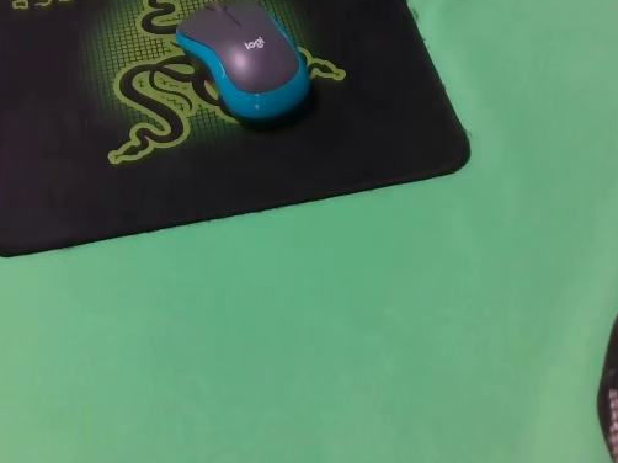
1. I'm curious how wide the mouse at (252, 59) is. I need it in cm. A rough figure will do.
5 cm
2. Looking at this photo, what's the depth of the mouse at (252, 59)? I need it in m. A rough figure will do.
0.42 m
